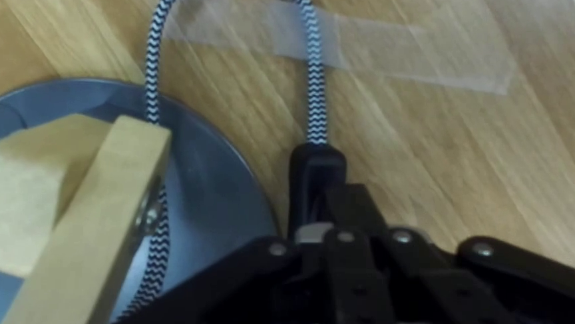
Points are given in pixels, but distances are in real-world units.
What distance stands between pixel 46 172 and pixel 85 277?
0.079 feet

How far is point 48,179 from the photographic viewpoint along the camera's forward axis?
0.103 meters

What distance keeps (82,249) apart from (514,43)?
0.161 metres

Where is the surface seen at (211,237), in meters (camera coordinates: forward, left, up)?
(0.189, 0.030, -0.029)

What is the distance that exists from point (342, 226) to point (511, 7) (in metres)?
0.107

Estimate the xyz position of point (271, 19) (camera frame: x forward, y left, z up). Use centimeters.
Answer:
(17.6, 0.6, 5.2)

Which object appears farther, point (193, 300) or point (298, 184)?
point (298, 184)

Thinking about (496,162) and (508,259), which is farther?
(496,162)

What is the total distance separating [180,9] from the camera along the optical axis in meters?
0.173

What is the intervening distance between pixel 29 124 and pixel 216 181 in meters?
0.072

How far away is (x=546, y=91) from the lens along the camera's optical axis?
187 mm

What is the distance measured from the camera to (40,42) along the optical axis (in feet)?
0.571

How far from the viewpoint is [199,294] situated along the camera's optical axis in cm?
10.2

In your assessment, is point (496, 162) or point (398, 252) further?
point (496, 162)

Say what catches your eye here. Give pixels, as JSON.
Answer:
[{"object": "black cord switch", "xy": [316, 176]}]

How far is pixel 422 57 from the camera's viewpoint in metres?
0.182

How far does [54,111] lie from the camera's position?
176 mm

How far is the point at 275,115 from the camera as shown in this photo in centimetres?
18.4
